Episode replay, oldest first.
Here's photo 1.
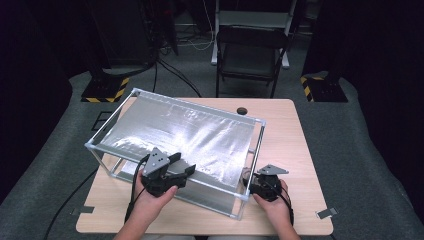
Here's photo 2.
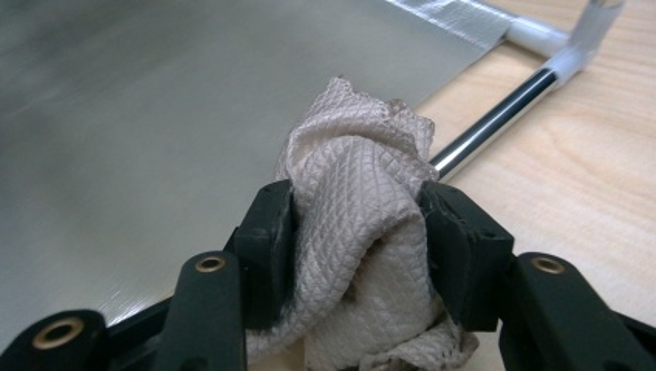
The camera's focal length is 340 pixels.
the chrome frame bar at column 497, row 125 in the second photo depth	131 mm
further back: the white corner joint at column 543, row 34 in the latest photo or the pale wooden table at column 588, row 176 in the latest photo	the white corner joint
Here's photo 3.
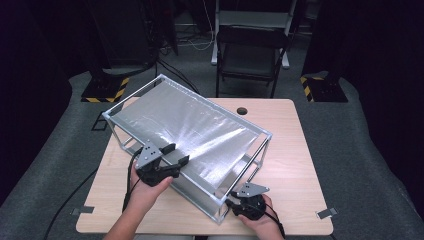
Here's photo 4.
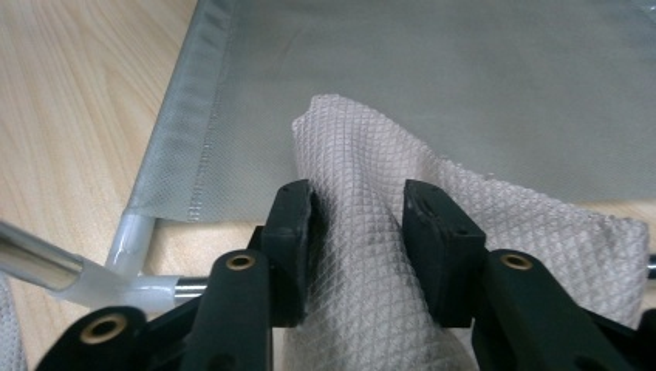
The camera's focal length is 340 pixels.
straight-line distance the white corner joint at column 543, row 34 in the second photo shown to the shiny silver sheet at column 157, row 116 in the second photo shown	188 mm
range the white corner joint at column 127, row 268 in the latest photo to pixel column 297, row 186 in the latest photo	74 mm
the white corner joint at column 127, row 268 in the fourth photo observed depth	118 mm
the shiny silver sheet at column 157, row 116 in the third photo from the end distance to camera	167 mm
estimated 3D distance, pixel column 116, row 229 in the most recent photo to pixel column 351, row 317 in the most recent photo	104 mm
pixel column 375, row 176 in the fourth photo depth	109 mm
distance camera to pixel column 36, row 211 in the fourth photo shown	136 mm
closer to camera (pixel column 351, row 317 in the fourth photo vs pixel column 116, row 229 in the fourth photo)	pixel column 351, row 317 in the fourth photo
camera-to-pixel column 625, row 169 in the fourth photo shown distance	129 mm
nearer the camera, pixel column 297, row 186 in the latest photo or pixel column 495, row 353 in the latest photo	pixel column 495, row 353 in the latest photo
